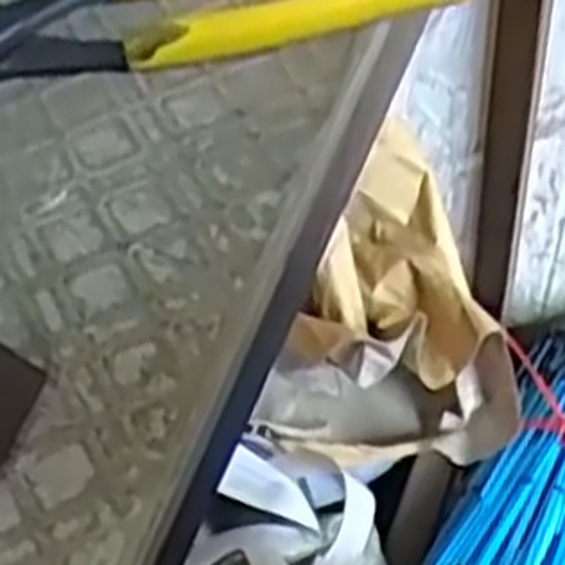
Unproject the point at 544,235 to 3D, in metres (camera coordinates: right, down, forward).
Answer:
(0.215, -0.038, 1.044)

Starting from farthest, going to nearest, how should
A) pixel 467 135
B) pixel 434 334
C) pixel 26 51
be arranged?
1. pixel 467 135
2. pixel 434 334
3. pixel 26 51

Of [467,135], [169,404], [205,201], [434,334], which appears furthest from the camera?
[467,135]

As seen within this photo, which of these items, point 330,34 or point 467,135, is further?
point 467,135

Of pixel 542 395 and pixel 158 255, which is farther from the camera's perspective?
pixel 542 395

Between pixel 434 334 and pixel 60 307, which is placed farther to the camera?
pixel 434 334

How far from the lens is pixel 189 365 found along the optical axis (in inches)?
12.72

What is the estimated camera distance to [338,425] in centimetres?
98.3

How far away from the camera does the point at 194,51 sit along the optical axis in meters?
0.39

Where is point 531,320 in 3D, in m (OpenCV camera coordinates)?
(0.221, 0.034, 1.119)

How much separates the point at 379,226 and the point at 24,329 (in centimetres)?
63.2

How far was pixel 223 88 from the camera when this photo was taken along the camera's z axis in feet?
1.27

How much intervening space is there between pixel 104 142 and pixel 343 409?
0.63 m

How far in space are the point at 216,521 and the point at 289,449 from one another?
76mm

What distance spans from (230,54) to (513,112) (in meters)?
0.59

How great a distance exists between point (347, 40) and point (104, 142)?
0.08 meters

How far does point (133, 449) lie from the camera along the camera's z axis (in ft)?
1.01

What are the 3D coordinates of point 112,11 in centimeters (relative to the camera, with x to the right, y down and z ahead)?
(-5.4, -8.6, 41.0)

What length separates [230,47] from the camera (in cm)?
39.1

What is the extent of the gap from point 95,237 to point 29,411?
6.0 cm

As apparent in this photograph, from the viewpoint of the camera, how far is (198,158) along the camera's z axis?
1.206ft

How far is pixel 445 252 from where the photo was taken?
2.996ft

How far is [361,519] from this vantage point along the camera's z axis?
0.85 m
